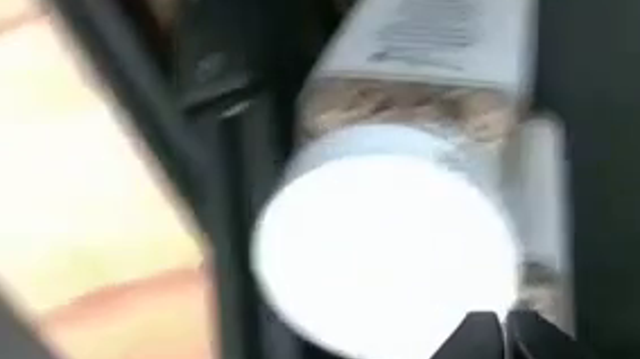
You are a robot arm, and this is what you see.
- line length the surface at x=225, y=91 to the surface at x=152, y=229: 13.6cm
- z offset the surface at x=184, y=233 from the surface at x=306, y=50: 10.0cm
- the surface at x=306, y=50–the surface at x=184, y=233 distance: 12.2cm
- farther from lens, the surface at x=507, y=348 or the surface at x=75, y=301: The surface at x=75, y=301
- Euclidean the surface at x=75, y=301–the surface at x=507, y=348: 26.3cm
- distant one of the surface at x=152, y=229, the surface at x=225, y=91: The surface at x=152, y=229
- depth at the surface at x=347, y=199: 12.8cm
